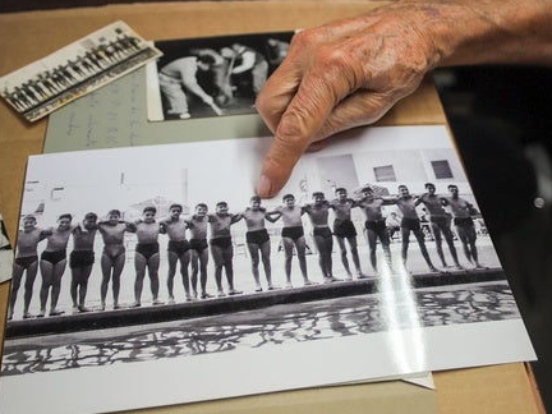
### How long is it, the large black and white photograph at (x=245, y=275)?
I'd say 28.0 centimeters.

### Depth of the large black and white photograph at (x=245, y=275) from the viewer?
Roughly 55.0 centimeters from the viewpoint.

